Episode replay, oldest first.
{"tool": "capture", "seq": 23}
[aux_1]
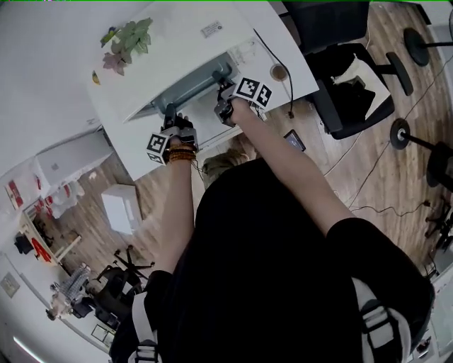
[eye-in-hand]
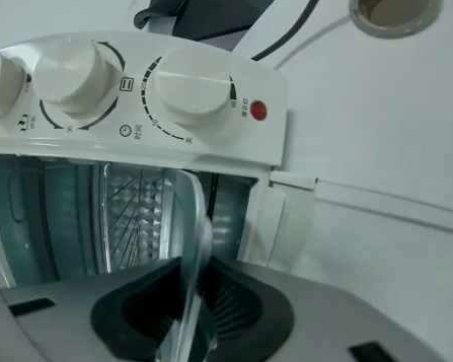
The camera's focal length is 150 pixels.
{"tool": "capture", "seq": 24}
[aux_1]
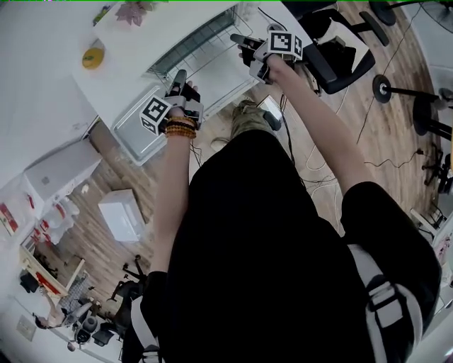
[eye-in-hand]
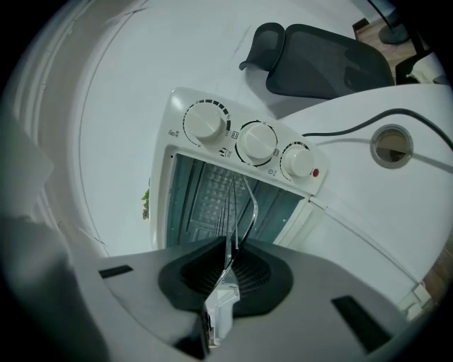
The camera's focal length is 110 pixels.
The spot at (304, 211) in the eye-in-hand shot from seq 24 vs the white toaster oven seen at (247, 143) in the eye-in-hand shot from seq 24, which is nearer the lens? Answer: the white toaster oven seen at (247, 143) in the eye-in-hand shot from seq 24
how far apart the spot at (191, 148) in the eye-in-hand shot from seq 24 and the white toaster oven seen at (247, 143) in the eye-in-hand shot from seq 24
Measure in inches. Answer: approx. 2.6 inches
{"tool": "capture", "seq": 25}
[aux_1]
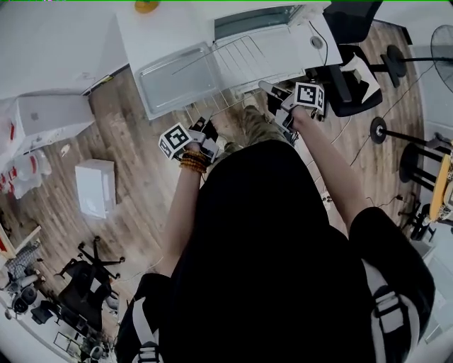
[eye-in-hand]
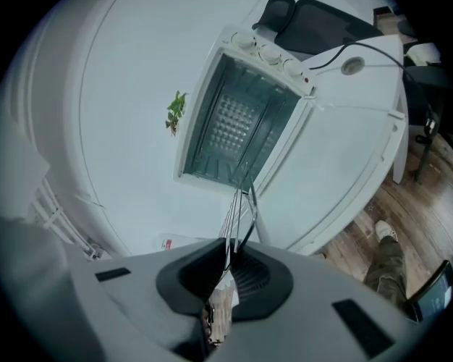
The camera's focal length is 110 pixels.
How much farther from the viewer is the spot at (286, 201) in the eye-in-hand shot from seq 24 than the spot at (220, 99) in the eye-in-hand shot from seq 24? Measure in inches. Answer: approx. 4.3 inches
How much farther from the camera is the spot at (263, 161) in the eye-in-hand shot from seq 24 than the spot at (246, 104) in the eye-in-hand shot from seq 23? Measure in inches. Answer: 1.5 inches
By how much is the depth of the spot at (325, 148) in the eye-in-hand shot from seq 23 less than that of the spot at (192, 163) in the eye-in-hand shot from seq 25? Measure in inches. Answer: 9.7 inches
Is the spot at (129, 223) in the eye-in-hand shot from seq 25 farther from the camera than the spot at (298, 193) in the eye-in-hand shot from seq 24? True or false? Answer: true
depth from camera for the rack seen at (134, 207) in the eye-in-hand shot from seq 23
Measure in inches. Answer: approx. 11.6 inches
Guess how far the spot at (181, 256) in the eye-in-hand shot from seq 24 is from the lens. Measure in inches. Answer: approx. 2.4 inches
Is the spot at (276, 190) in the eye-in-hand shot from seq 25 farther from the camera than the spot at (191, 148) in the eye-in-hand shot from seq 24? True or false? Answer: true
